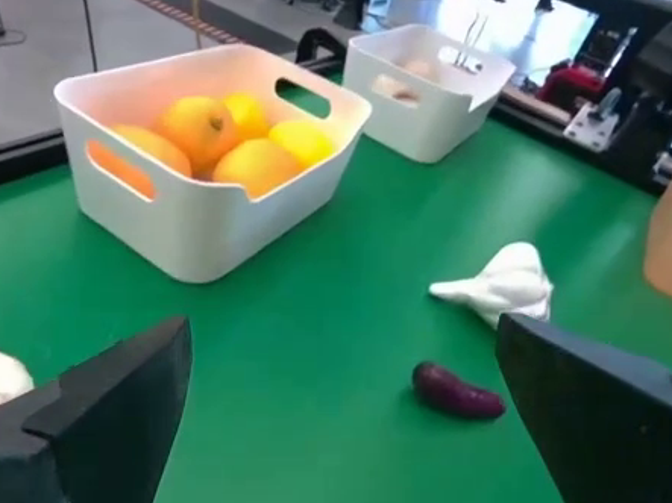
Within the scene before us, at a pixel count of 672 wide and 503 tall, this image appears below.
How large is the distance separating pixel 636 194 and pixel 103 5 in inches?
135.06

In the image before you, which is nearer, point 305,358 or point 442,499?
point 442,499

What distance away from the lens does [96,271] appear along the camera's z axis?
289 millimetres

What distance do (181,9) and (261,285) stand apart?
360.4 centimetres

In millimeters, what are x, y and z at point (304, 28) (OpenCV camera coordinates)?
(-241, -1651, 3631)

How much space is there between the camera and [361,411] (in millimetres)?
267

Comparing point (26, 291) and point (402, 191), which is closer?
point (26, 291)

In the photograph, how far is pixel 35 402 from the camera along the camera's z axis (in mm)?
64

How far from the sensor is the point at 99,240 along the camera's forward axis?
0.31 metres

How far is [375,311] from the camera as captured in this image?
0.33 meters

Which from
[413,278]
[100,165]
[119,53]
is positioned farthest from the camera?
[119,53]

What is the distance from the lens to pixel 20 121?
1.85 m

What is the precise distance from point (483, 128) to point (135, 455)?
639 mm

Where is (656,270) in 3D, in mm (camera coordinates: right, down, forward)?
(279, 17, 450)

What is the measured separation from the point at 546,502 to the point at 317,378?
13.3 cm

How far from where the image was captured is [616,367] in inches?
3.11

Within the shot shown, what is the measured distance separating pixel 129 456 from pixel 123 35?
3.25m

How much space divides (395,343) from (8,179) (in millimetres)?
288

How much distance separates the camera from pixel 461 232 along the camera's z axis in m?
0.44

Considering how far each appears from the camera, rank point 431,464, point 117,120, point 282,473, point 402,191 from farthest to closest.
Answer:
point 402,191
point 117,120
point 431,464
point 282,473

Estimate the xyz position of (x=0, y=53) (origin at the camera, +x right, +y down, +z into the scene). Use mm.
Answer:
(-1611, -953, 2231)

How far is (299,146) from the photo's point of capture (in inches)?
14.93

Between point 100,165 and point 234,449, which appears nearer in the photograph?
point 234,449
